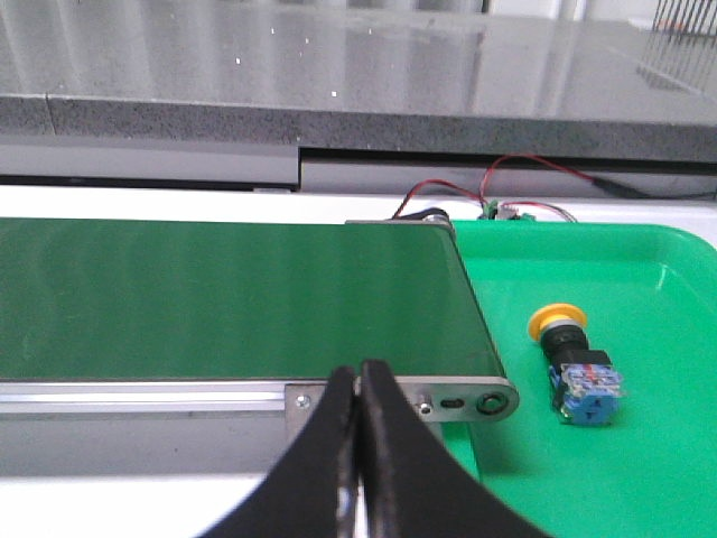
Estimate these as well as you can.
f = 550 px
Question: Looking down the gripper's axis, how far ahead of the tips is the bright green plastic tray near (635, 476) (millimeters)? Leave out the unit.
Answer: 137

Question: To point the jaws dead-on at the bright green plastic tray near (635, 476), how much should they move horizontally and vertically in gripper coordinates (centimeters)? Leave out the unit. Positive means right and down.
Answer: [+14.9, +14.5]

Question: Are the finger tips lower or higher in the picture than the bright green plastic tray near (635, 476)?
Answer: higher

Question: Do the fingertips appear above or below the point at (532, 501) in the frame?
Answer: above

